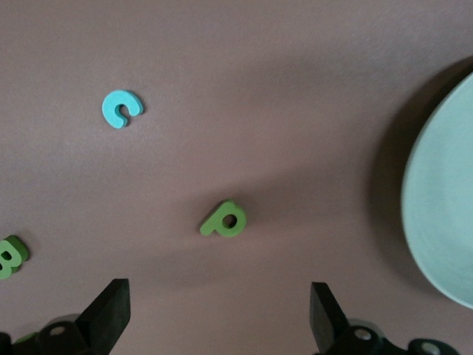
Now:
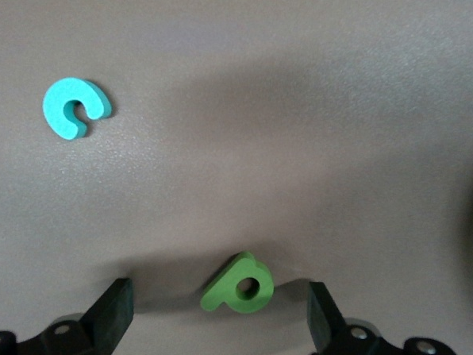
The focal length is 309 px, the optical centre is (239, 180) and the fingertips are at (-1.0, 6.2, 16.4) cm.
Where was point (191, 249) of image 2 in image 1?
[194, 197]
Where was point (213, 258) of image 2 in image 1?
[207, 203]
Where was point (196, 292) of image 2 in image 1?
[197, 224]
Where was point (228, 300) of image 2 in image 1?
[217, 228]
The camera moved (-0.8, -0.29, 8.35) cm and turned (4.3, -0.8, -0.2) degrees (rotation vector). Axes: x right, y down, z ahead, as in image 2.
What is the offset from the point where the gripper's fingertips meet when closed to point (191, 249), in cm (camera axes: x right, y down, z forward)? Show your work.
Same point in image 1: (194, 197)
Lens distortion: small
Corrected for the turn = (194, 197) rotated by (-4.3, 0.8, 0.2) degrees = (198, 220)
Shift in y = 220 - 249 = -29 px
Pixels from centre = 220 - 180 = 40 px
Depth = (focal length * move down - pixels from centre * move ahead) / shift = (309 * (-0.29) - 40 * 8.35) / (-29) = (-89.61 - 334) / (-29) = -423.61 / (-29) = 14.6 cm
Right of the camera = (x - centre x) * depth / focal length = (191 - 239) * 14.6 / 309 = -2.3 cm
Down from the camera = (y - centre y) * depth / focal length = (249 - 180) * 14.6 / 309 = 3.3 cm
From the fingertips = (right, down, depth) - fingertips = (-2.3, 3.3, 14.6) - (-1.0, 6.2, 16.4) = (-1.3, -2.9, -1.8) cm
Between the fingers? no
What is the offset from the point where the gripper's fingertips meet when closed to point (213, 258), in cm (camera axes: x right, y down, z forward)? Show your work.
Same point in image 1: (207, 203)
Lens distortion: small
Corrected for the turn = (207, 203) rotated by (-4.3, 0.8, 0.2) degrees = (211, 226)
Shift in y = 226 - 258 = -32 px
Pixels from centre = 226 - 180 = 46 px
Depth = (focal length * move down - pixels from centre * move ahead) / shift = (309 * (-0.29) - 46 * 8.35) / (-32) = (-89.61 - 384.1) / (-32) = -473.71 / (-32) = 14.8 cm
Right of the camera = (x - centre x) * depth / focal length = (213 - 239) * 14.8 / 309 = -1.2 cm
Down from the camera = (y - centre y) * depth / focal length = (258 - 180) * 14.8 / 309 = 3.7 cm
From the fingertips = (right, down, depth) - fingertips = (-1.2, 3.7, 14.8) - (-1.0, 6.2, 16.4) = (-0.2, -2.5, -1.6) cm
Between the fingers? no
